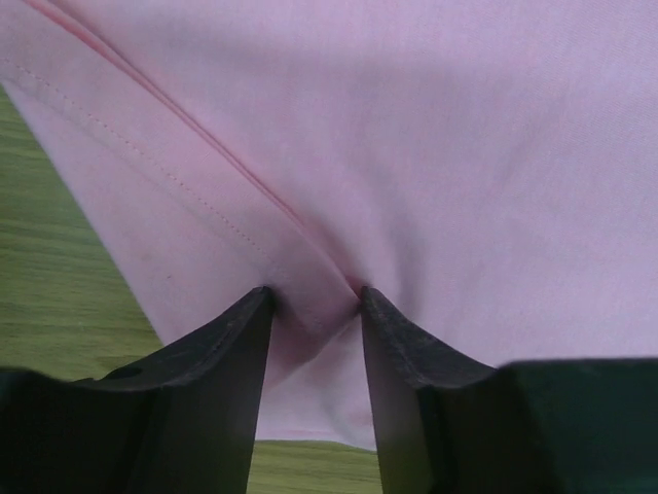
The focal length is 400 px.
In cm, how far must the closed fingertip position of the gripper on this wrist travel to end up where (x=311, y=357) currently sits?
2.8

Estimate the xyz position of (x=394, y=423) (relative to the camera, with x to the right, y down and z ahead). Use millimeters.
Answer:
(11, 30, 71)

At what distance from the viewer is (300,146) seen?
130mm

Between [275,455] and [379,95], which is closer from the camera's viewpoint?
[379,95]

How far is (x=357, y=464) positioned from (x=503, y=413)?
0.175m

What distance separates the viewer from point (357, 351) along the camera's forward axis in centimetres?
16.2

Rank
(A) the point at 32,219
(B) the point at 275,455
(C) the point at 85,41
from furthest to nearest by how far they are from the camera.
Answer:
(B) the point at 275,455, (A) the point at 32,219, (C) the point at 85,41

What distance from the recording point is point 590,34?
121mm

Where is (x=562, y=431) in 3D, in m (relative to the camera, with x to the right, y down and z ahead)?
(0.018, 0.014, 0.031)

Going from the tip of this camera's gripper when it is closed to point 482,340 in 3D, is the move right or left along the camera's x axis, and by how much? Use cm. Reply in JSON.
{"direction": "right", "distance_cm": 6.7}

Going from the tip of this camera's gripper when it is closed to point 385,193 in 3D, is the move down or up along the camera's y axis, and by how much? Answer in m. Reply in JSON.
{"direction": "up", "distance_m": 0.036}

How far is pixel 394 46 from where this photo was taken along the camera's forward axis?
0.394 feet

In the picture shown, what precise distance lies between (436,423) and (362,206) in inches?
3.74

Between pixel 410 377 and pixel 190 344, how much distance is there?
0.169 ft

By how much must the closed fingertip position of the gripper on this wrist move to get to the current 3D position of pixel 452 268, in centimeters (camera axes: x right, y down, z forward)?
(5.1, -1.1, 0.0)

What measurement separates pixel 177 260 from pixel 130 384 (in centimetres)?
8.6

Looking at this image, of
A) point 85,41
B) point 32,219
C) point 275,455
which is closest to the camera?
point 85,41

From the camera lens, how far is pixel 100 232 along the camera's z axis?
140mm

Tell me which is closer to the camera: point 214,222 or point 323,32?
point 323,32

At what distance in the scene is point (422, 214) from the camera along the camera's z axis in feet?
0.462

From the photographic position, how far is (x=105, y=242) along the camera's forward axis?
0.142 metres

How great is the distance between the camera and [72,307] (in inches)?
5.97

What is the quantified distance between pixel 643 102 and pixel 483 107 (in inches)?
2.06

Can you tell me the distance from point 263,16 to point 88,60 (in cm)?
5.3

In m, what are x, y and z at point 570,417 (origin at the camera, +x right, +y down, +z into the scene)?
(0.019, 0.013, 0.032)

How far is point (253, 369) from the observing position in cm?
11.2
